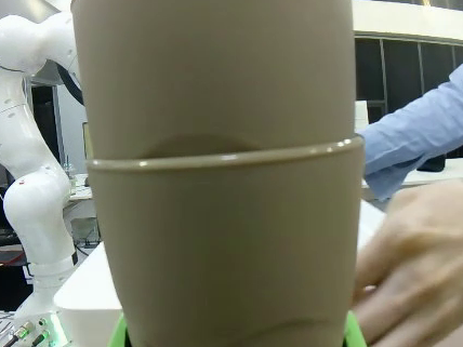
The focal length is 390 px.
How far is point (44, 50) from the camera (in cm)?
70.8
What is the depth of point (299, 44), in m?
0.070
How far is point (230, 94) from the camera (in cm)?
7.0
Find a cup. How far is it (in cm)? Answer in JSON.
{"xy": [233, 247], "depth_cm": 7.8}
